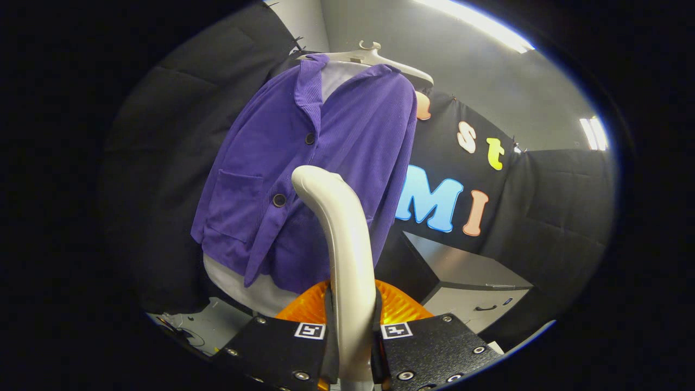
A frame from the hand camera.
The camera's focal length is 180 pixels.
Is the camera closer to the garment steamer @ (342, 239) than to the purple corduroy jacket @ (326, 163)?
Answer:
yes
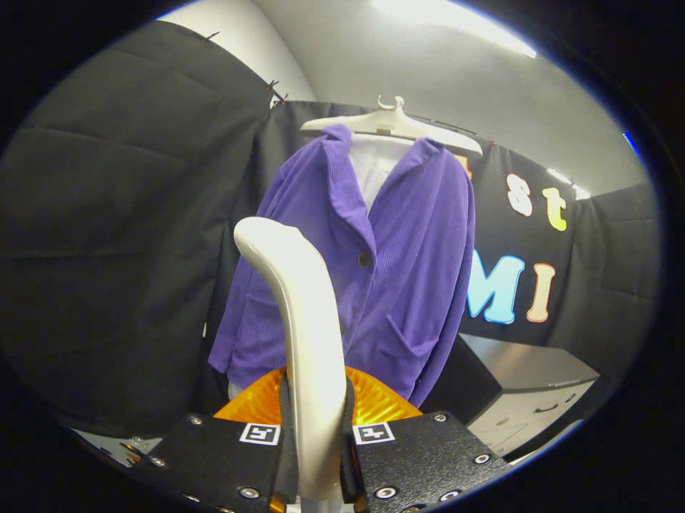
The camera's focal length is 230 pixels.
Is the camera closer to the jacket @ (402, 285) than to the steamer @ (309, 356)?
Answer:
no
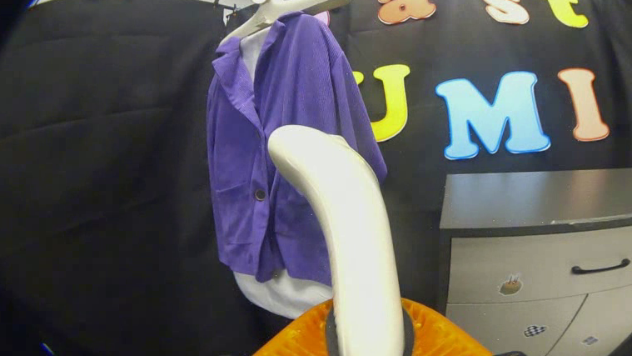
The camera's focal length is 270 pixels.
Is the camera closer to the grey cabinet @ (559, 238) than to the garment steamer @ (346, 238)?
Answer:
no
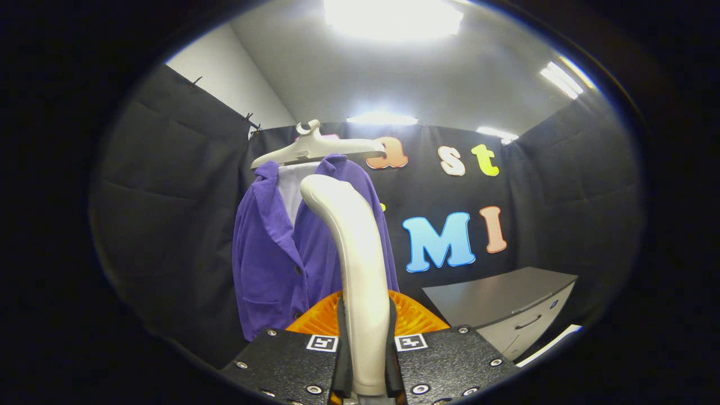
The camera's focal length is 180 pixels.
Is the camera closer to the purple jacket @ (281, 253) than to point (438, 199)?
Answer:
yes
